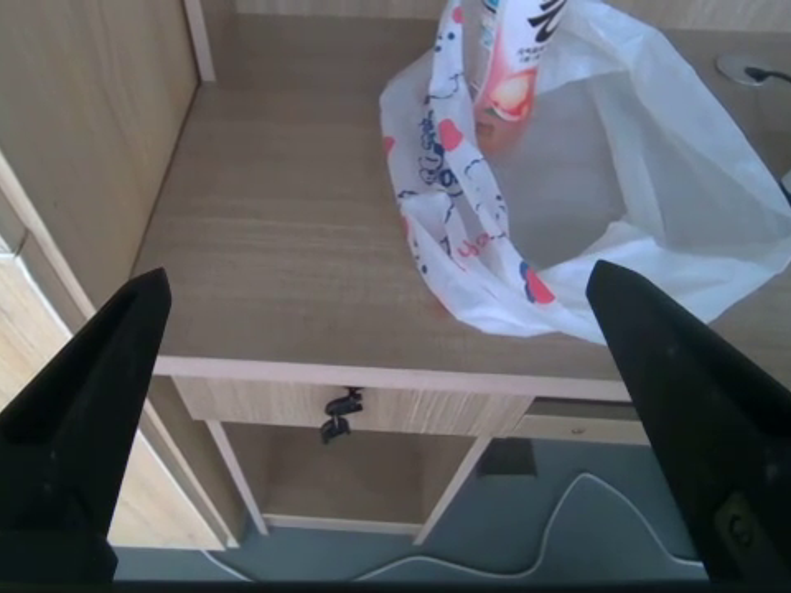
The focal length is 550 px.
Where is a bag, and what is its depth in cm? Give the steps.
Pixel: (631, 183)
Endpoints: (421, 272), (698, 79)
Apparent span = √((698 - 421)² + (272 - 79)²) = 338 px
Physical span ≈ 26.0 cm
Depth = focal length · physical span / apparent span = 550 · 26.0 / 338 = 42.3 cm
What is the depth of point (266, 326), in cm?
38.8
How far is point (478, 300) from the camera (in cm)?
36.4
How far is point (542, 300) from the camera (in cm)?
33.7
